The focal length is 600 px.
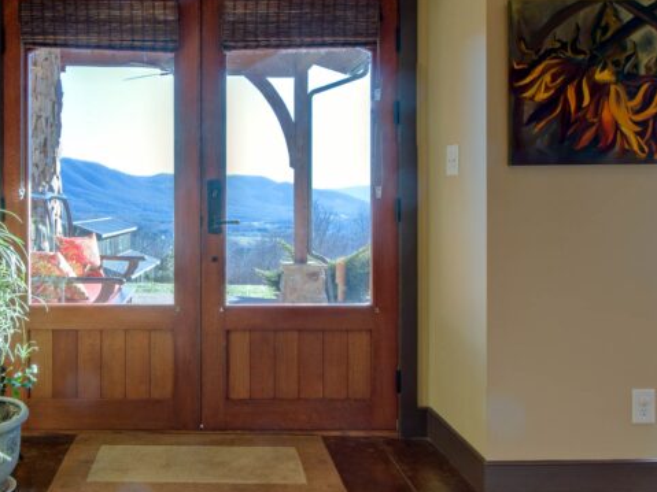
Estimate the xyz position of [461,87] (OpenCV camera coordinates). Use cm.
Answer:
(55, -70, 275)

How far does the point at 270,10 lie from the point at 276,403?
1987mm

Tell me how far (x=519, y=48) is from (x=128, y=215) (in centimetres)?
191

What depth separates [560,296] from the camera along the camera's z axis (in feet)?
8.50

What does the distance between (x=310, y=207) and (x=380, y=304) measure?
24.0 inches

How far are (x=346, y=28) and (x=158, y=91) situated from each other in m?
1.00

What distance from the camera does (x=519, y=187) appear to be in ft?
8.35

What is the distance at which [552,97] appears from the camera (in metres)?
2.52

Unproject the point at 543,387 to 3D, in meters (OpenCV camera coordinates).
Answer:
(0.81, 0.55, 2.59)

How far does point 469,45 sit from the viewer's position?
264 centimetres

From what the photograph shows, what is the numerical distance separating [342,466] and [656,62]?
6.87ft

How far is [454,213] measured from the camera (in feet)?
9.30

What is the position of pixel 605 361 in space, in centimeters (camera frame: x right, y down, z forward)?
(105, 45, 264)

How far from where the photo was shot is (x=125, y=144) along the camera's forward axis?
9.47 ft

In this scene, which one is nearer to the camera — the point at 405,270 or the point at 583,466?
the point at 583,466

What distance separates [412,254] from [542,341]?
77cm

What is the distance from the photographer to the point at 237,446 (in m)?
2.87

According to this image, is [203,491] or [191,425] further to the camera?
[191,425]

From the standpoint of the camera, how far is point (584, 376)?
2.62 m

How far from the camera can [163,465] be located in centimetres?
261

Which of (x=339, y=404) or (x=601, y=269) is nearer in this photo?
(x=601, y=269)
